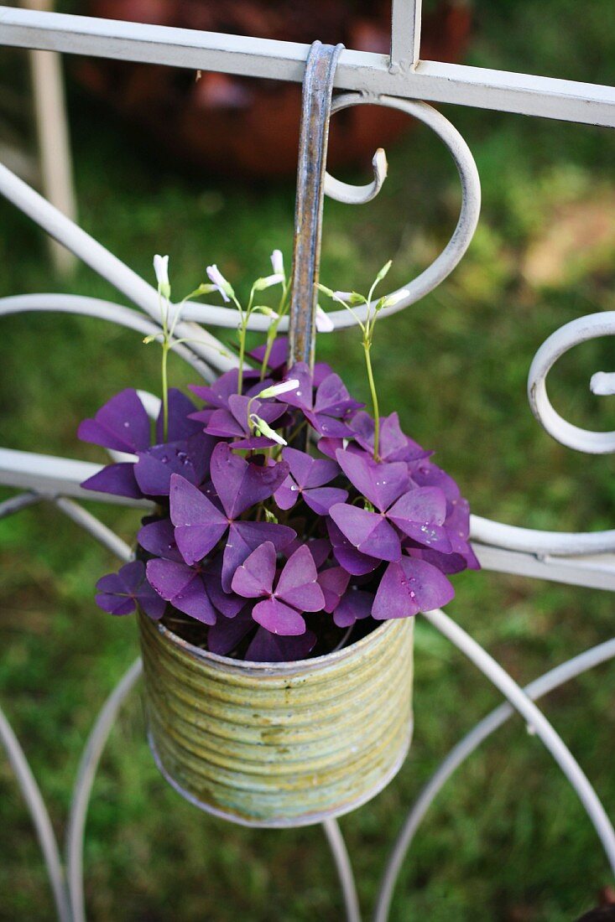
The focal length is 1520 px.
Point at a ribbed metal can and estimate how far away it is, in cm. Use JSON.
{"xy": [280, 726], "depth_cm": 73.1}
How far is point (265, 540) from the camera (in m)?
0.718
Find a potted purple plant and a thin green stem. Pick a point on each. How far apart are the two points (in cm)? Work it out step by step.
Potted purple plant: pixel (278, 569), depth ≈ 76.0 cm
Thin green stem: pixel (373, 398), depth ≈ 69.3 cm
Difference across the image ≈ 9.4 cm
Depth difference = 76.0 - 69.3 = 6.7 cm
Total distance = sqrt(difference across the image^2 + depth difference^2) = sqrt(9.4^2 + 6.7^2) = 11.5 cm
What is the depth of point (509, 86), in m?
0.675
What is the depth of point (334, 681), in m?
0.720
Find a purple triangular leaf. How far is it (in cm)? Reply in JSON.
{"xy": [194, 520], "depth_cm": 71.0}
